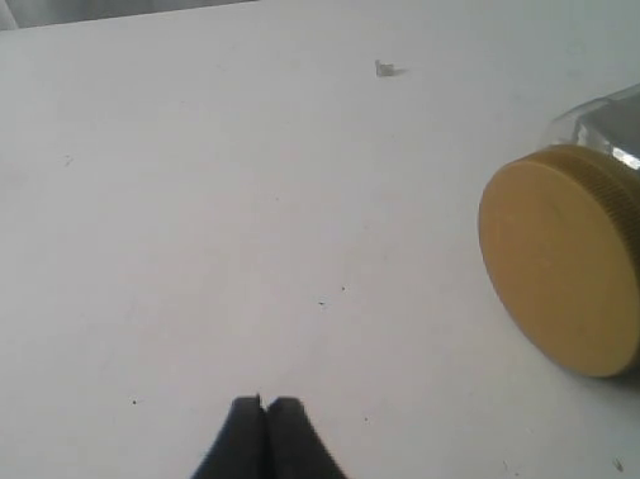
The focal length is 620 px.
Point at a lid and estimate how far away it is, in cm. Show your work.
Position in the image: (570, 222)
Edges: (572, 146), (572, 369)
Span in the image = 369 - 146 = 223 px
True span: about 8.6 cm
Depth = focal length * true span / span in the image = 620 * 8.6 / 223 = 23.9 cm
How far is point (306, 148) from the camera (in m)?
0.435
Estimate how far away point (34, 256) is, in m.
0.386
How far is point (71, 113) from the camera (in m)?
0.537
